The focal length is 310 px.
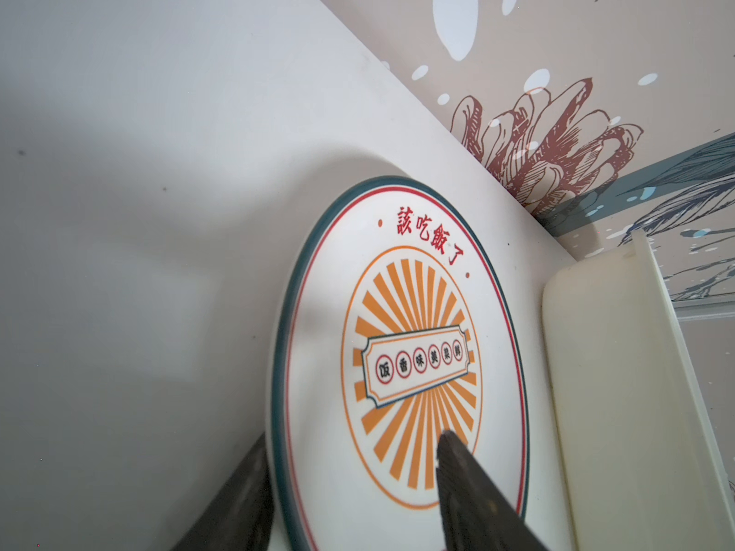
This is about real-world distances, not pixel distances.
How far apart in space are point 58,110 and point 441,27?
7.97 inches

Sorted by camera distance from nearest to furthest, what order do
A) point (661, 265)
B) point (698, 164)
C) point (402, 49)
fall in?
point (402, 49) → point (698, 164) → point (661, 265)

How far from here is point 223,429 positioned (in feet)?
0.295

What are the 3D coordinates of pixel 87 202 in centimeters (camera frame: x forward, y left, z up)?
(7.7, 7.2, 1.8)

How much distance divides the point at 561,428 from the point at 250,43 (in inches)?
13.04

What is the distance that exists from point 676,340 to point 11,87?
0.344 meters

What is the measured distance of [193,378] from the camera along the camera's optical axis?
0.285 ft

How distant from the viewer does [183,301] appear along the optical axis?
0.292 ft

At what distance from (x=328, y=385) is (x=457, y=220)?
13.0 cm

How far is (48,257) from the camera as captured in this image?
7.0 cm

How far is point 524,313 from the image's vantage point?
0.287 meters

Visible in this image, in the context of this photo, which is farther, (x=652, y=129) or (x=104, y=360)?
(x=652, y=129)

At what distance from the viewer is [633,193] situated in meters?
0.378

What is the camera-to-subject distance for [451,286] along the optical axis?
0.182 metres

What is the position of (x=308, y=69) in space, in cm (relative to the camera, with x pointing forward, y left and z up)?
(14.7, 2.9, 9.4)

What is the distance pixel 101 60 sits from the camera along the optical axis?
8.5 centimetres

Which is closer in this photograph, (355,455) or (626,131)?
(355,455)

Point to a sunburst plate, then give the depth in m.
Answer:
[399, 343], 0.140 m
